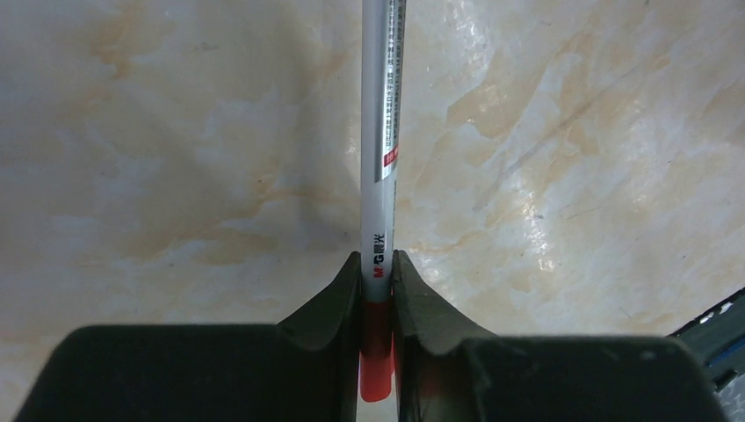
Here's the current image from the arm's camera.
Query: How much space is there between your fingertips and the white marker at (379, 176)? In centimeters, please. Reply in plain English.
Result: Distance from the claw tips to the white marker at (379, 176) is estimated at 5.8 cm.
